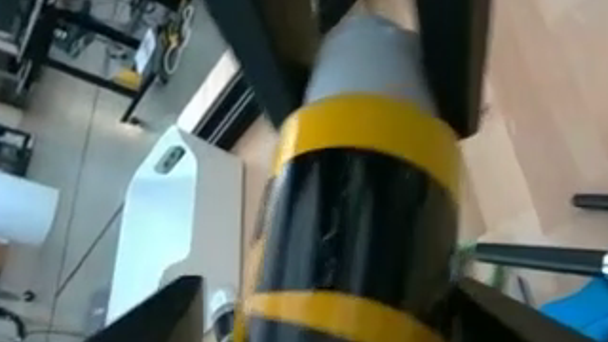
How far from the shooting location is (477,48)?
0.362 ft

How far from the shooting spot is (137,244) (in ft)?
2.191

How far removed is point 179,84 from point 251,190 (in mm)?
3660

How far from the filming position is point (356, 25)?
119 mm

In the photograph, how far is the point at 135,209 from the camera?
0.688 metres

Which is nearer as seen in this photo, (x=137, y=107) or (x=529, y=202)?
(x=529, y=202)

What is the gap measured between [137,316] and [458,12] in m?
0.071

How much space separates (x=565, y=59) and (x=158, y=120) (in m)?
4.175

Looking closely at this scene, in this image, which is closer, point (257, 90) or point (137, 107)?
point (257, 90)

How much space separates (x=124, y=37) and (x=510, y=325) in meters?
5.314

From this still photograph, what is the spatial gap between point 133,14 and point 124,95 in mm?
738

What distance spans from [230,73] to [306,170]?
67.8 cm

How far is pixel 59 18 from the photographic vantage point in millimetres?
4534

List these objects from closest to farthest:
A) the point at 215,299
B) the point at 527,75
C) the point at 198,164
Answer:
the point at 527,75, the point at 215,299, the point at 198,164

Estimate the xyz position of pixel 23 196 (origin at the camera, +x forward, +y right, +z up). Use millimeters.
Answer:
(4866, -2280, -208)

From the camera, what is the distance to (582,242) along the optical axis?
287mm

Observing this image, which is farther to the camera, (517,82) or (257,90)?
(517,82)

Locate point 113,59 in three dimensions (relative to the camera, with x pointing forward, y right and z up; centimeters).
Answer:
(510.0, -160.3, 92.9)

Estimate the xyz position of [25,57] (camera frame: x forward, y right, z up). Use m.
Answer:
(4.247, -1.963, 0.797)

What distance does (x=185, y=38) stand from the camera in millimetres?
4417

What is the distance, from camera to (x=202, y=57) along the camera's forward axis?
389.7cm

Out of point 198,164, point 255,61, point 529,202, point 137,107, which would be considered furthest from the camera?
point 137,107

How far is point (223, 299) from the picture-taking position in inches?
21.39
